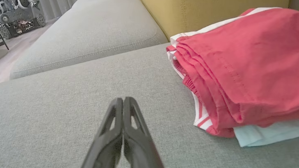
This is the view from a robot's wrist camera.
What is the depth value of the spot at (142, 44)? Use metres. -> 0.636 m
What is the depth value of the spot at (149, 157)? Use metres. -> 0.069 m
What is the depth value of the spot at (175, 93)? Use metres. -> 0.279 m
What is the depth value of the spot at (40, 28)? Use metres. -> 3.038 m
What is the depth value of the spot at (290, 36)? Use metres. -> 0.221 m
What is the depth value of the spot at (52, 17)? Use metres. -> 3.534 m
